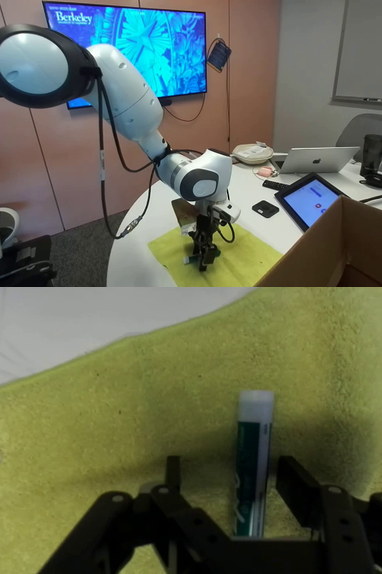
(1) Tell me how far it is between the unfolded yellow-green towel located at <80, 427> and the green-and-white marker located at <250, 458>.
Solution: About 10.1 cm apart.
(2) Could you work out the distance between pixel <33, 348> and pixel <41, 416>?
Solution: Estimated: 4.0 cm.
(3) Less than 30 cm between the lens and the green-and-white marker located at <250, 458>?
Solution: yes
